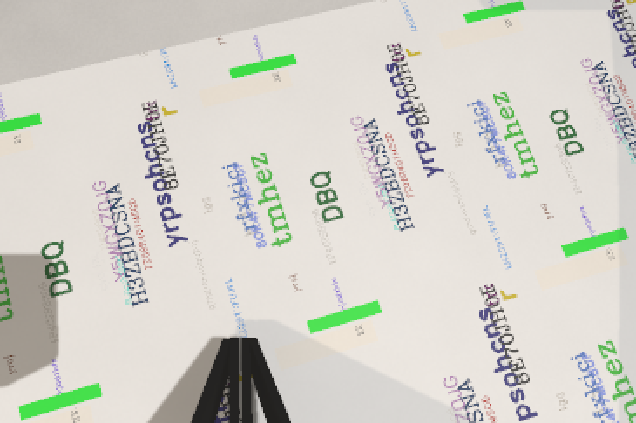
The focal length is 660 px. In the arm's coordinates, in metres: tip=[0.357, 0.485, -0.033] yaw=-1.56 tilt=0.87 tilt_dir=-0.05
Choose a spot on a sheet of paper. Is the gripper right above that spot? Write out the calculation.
Sheet of paper: at (401, 267)
Where the gripper would land if lowered straight down: (238, 352)
Offset right in the picture ≈ 0.041 m
Offset up in the picture ≈ 0.021 m
Picture right, in the arm's axes = (cos(yaw), sin(yaw)) = (cos(-1.56), sin(-1.56)) = (0.011, -1.000)
Picture up, in the arm's axes = (-sin(yaw), cos(yaw)) = (1.000, 0.011)
Move = offset right × picture right + offset up × picture up = 0.041 × (0.011, -1.000) + 0.021 × (1.000, 0.011) = (0.021, -0.041) m
New position = tip + move = (0.357, 0.485) + (0.021, -0.041) = (0.378, 0.444) m
Distance to move = √(0.021² + (-0.041)²) = 0.046 m
Lined up (within 0.02 m)? 0.046 ≥ 0.02, so no
